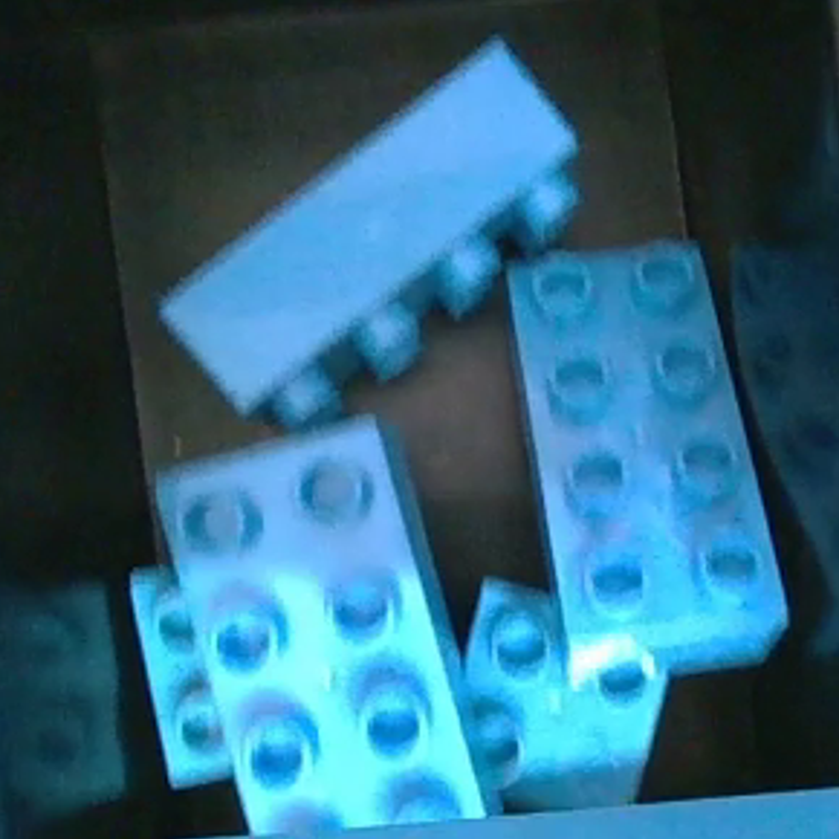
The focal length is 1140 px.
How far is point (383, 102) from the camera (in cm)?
19.5
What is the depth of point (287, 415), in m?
0.166
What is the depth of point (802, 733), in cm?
16.7
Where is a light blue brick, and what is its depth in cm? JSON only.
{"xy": [198, 756], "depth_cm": 16.5}
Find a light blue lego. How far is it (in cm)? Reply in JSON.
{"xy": [325, 287], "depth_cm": 16.2}
